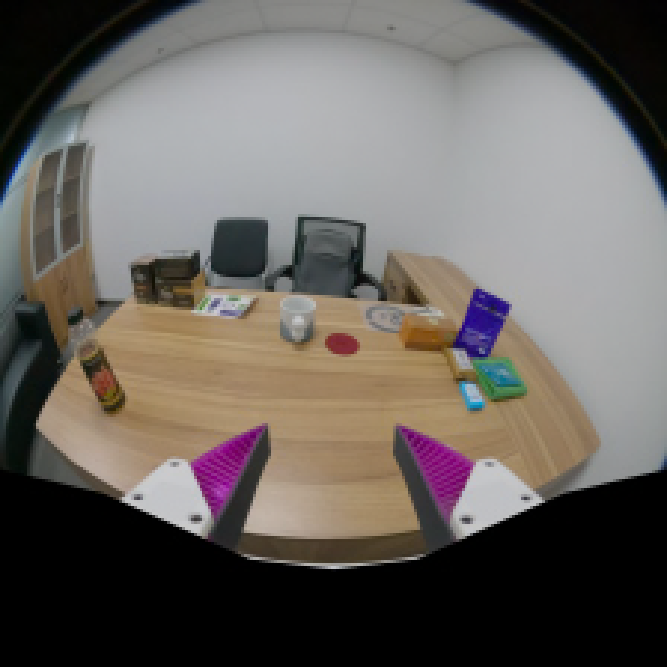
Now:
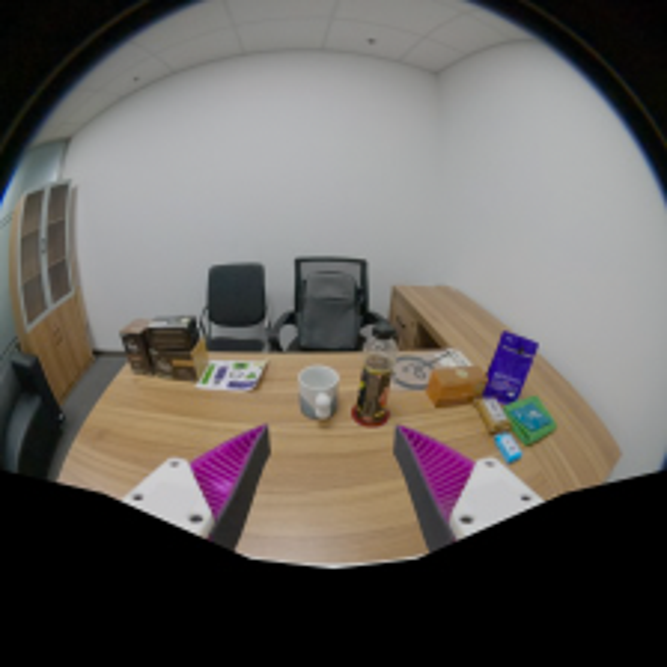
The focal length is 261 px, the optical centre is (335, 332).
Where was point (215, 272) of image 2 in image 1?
[221, 225]
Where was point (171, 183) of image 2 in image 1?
[187, 142]
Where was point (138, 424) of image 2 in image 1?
[135, 341]
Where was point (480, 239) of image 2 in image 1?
[478, 216]
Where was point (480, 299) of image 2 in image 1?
[472, 272]
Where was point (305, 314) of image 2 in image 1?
[301, 267]
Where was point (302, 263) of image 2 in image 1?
[304, 221]
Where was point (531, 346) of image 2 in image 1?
[503, 306]
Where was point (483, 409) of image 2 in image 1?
[451, 357]
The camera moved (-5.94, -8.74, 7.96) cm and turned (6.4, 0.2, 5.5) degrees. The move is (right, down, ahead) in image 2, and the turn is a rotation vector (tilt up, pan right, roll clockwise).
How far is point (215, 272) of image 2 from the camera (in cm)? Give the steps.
In image 1: (221, 225)
Lens distortion: too large to triangulate
Depth ≈ 148.1 cm
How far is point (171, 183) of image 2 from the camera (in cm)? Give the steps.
In image 1: (187, 142)
Lens distortion: too large to triangulate
Depth ≈ 136.8 cm
